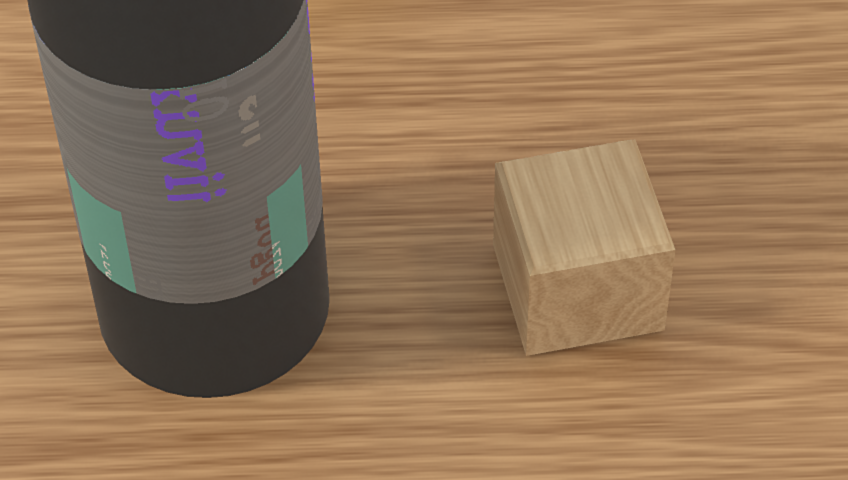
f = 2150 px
Q1. Looking at this photo, what's the depth of the cube near [582, 246]? I need it in cm. Just the number.
A1. 51.9

Q2. distance camera the point at [165, 204]
I need it in cm. Just the number.
A2. 47.6

Q3. Give the depth of the point at [326, 191] relative to the camera. I need it in cm. Just the number.
A3. 57.8

